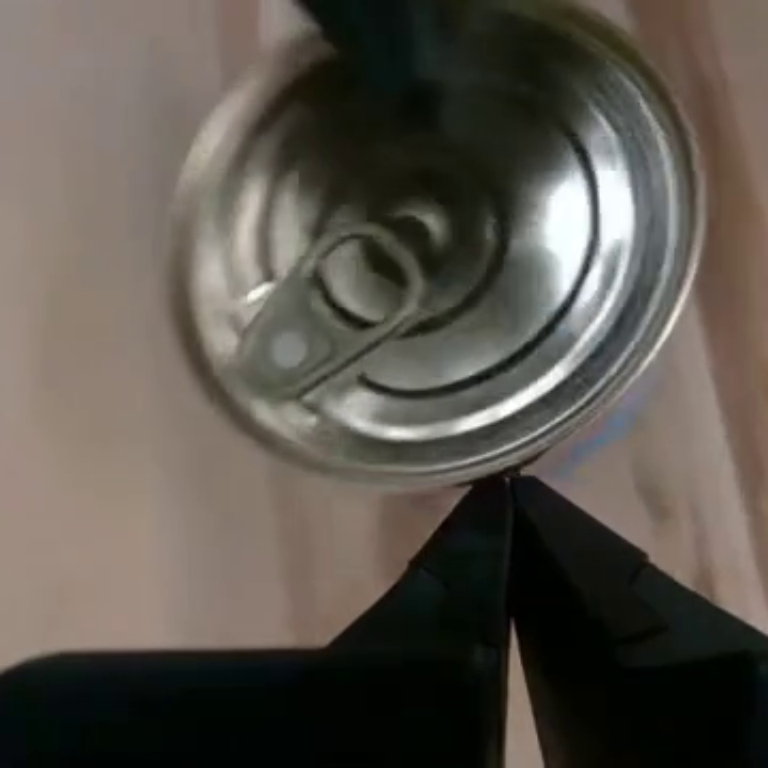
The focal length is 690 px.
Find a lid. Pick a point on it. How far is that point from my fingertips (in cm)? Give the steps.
Where the fingertips would meet: at (516, 501), depth ≈ 10.9 cm
Lid: at (451, 259), depth ≈ 11.6 cm
Forward = object depth − fingertip depth = 11.6 − 10.9 = 0.7 cm
Right of the fingertips ≈ -1.0 cm
Down from the fingertips ≈ -3.9 cm
Total distance = √(forward² + right² + down²) = √(0.7² + (-1.0)² + (-3.9)²) = 4.1 cm
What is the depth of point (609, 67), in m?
0.111
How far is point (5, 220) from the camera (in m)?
0.184
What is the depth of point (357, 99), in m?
0.114
